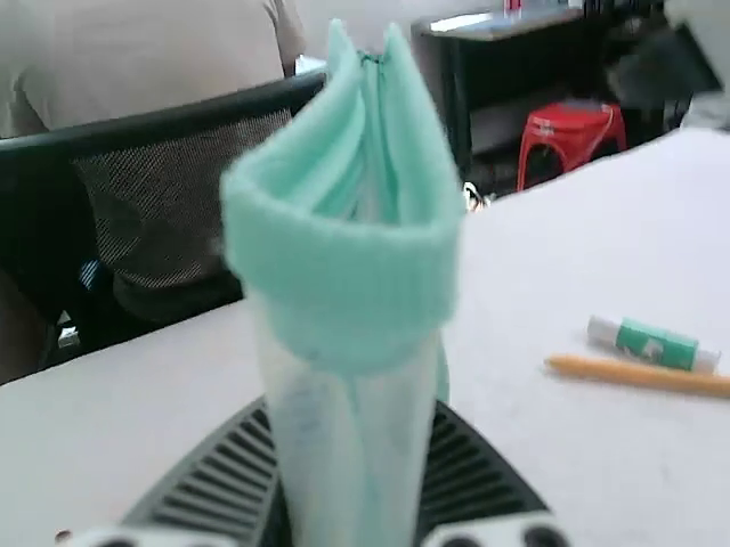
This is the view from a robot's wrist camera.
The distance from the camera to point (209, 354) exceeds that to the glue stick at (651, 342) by 0.127 m.
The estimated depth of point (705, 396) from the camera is 0.285 m.
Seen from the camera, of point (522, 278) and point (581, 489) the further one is point (522, 278).
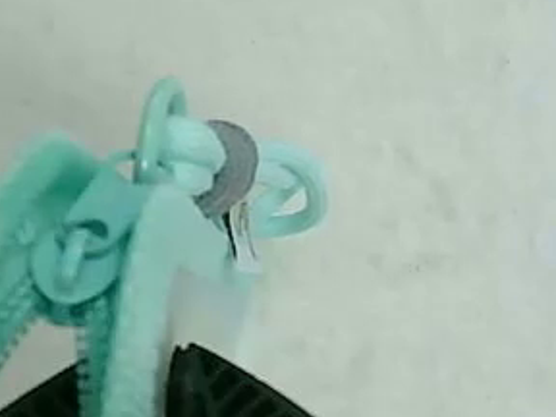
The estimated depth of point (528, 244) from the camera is 0.276 m.
